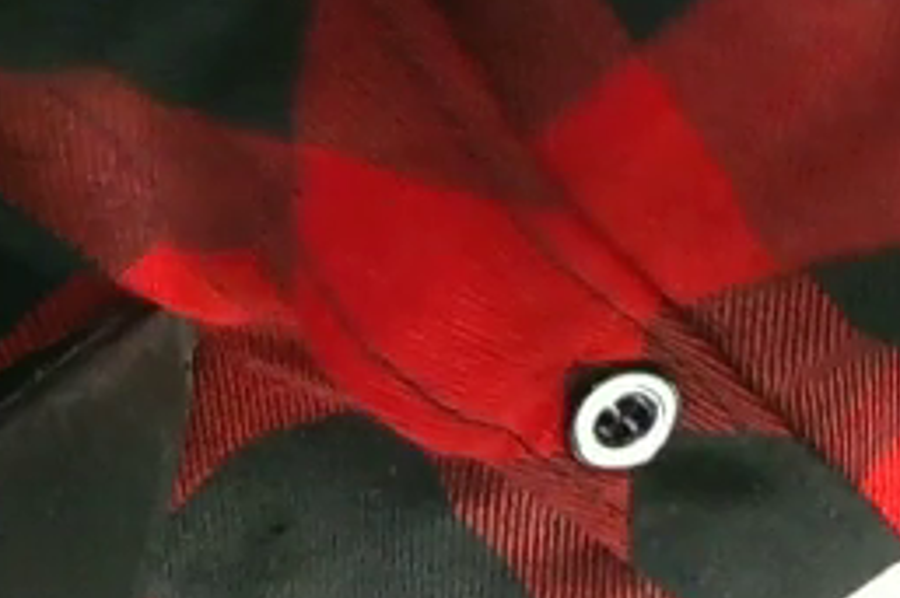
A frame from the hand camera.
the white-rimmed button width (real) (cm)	1.1
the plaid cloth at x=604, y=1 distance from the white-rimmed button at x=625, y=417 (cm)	4.4
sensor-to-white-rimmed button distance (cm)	14.1
